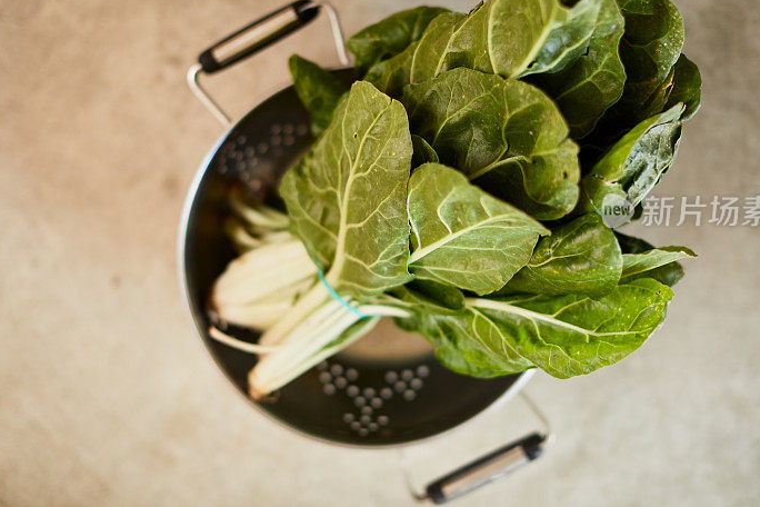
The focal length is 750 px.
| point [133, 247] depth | 62.4 cm |
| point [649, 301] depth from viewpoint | 40.8 cm |
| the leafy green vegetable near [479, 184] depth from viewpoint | 40.0 cm |
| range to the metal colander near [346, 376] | 60.1 cm |
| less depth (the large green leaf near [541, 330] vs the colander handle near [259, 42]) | The large green leaf |
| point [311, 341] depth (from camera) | 52.8 cm |
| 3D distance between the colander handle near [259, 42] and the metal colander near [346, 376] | 26.7 cm |
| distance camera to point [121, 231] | 62.3 cm |
